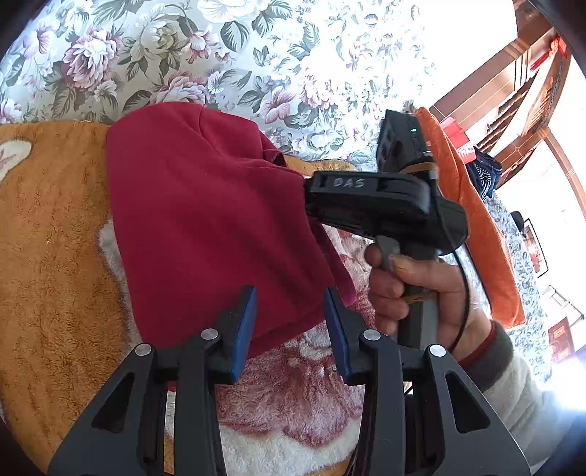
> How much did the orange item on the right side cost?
Can't tell from the photo.
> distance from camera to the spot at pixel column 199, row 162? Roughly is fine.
16 cm
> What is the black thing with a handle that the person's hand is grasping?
It looks like a hand-held gripper device with a cable attached.
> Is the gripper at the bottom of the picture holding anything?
No, its jaws are open and don't appear to be gripping anything.
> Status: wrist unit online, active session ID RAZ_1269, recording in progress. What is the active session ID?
RAZ_1269
